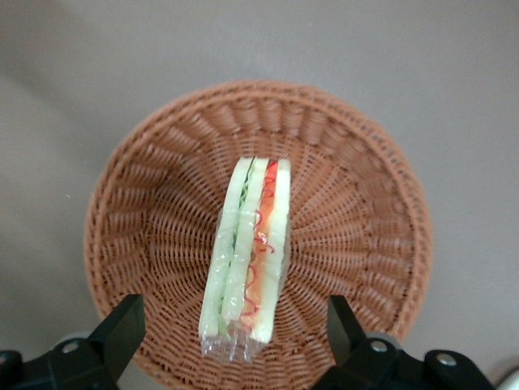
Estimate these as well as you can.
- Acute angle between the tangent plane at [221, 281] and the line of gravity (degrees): 62
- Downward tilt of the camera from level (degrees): 82
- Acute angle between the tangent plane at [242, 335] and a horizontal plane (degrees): 3
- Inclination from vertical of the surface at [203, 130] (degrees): 32
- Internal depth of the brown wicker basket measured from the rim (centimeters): 4.6
